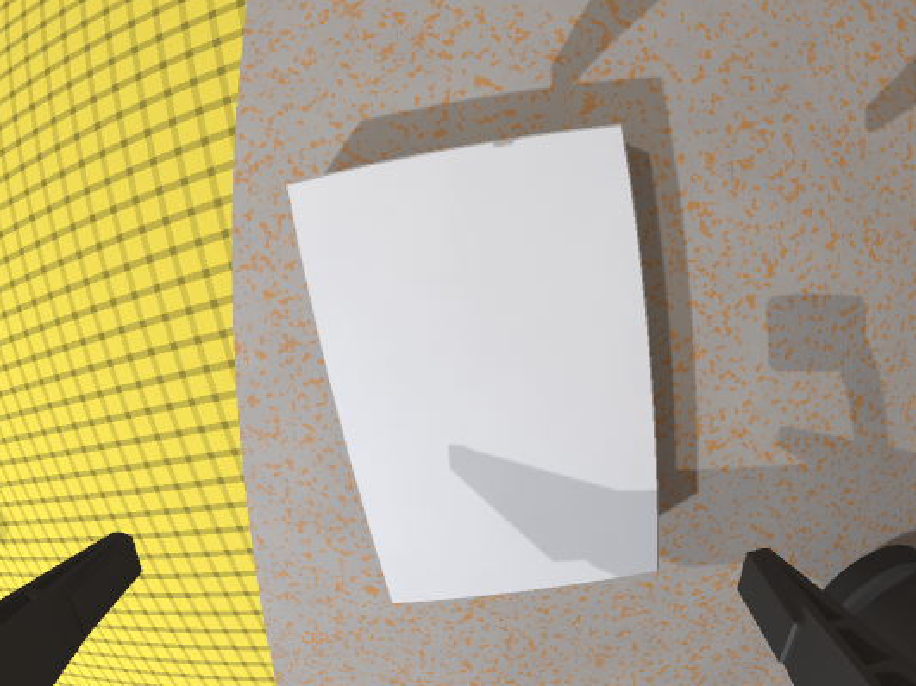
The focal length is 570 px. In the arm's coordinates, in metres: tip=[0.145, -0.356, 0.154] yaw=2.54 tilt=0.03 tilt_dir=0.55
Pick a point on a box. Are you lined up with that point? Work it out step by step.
Box: pixel (490, 361)
Going straight down, the gripper lands at: (461, 376)
Gap right in the picture ≈ 0.009 m
Gap up in the picture ≈ 0.005 m
Picture right, in the arm's axes = (cos(yaw), sin(yaw)) = (cos(2.54), sin(2.54)) = (-0.824, 0.566)
Picture up, in the arm's axes = (-sin(yaw), cos(yaw)) = (-0.566, -0.824)
Move = gap right * picture right + gap up * picture up = 0.009 * (-0.824, 0.566) + 0.005 * (-0.566, -0.824) = (-0.010, 0.001) m
New position = tip + move = (0.145, -0.356) + (-0.010, 0.001) = (0.135, -0.355) m
Distance to move = sqrt((-0.010)^2 + 0.001^2) = 0.010 m
Lined up (within 0.02 m)? 0.010 < 0.02, so yes
